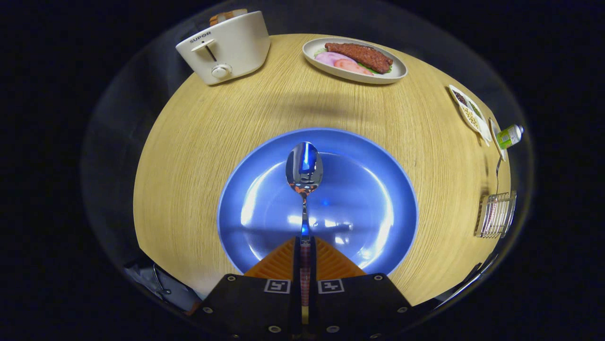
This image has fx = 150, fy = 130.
[request] Estimate how far from the lens the spoon @ <304, 170> is.
[reply] Maybe 14.2 cm.
[request] Which is at less depth: point <200, 210> or point <260, 86>?
[reply] That would be point <200, 210>.
[request] Can you tell how far point <283, 256> is from the camera?
[reply] 10.3 cm from the camera.
[request] Which is the more faraway one, point <318, 275> or point <341, 99>?
[reply] I'd go with point <341, 99>.
[request] Compute the depth of point <196, 203> in camera coordinates.
[reply] Estimated at 16.5 cm.
[request] How distant is the spoon @ <304, 170> from point <318, 275>?
[reply] About 10.1 cm.
[request] Work out how far point <186, 232> is from the camera's viewpoint.
[reply] The camera is 15.8 cm from point <186, 232>.
[request] Any idea how far point <200, 210> is from point <186, 232>?
[reply] approx 5.3 cm
